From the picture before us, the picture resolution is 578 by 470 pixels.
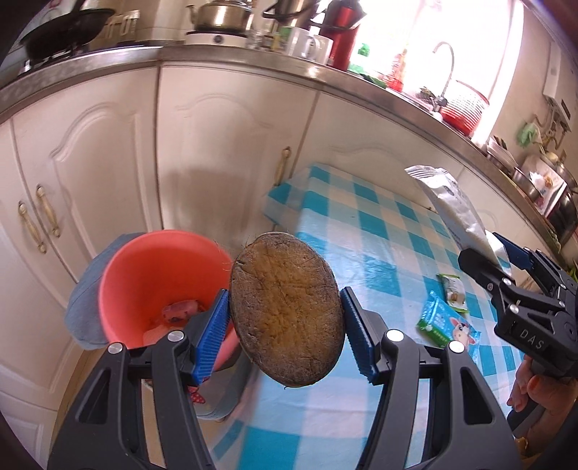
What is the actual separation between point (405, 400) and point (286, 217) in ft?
1.727

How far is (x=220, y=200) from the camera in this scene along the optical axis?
2.078 ft

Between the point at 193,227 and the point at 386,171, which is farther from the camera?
the point at 193,227

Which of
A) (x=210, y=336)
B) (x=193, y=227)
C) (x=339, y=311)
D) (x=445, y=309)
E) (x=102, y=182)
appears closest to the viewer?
(x=210, y=336)

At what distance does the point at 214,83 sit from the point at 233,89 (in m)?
0.054

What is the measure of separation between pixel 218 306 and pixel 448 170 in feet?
1.905

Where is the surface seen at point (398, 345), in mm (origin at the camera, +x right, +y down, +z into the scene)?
(41, 40, 67)

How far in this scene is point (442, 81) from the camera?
0.556 m

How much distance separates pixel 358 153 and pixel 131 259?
498mm

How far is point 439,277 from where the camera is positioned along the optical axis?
30.4 cm

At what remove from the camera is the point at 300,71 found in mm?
352

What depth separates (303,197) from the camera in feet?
1.178

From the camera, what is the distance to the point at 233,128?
0.482 metres

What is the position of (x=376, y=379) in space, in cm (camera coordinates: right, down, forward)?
(3.2, 5.1, 6.2)

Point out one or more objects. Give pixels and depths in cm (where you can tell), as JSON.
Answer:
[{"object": "packet", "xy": [455, 206], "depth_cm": 12.6}, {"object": "blue-checked table", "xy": [369, 231], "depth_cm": 33.5}, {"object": "red bin", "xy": [151, 274], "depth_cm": 33.9}, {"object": "brown half coconut shell", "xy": [286, 307], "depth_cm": 10.7}, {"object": "grey cloth", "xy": [83, 303]}]

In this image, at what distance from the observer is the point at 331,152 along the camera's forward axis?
1.563ft

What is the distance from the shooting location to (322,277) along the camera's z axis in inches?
4.60

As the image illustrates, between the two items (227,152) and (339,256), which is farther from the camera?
(227,152)
